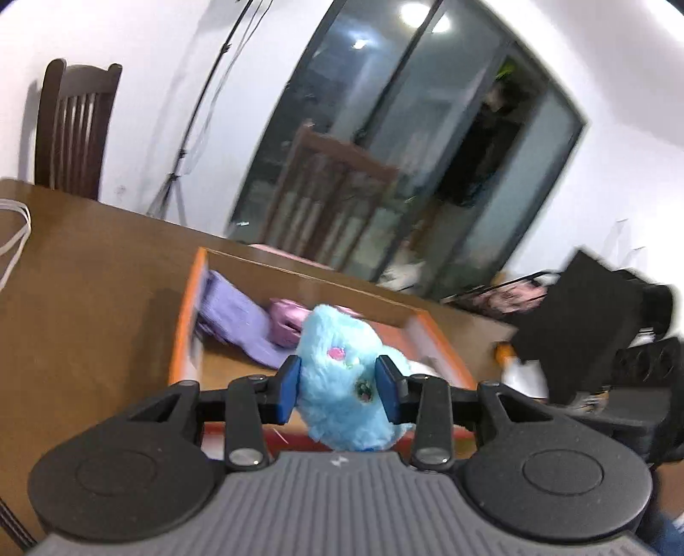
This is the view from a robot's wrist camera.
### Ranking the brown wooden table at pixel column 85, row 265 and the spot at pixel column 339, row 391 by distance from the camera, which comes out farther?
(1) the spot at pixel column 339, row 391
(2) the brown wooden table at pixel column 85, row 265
2

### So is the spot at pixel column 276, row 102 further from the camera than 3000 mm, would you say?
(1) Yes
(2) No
2

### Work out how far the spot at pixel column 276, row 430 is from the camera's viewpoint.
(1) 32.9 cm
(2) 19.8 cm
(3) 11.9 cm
2

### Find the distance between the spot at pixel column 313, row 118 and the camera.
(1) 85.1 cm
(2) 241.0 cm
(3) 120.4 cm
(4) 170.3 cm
4

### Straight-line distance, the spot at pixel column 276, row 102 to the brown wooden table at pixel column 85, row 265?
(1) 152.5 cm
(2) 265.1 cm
1

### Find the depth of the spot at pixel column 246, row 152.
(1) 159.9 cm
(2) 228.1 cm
1

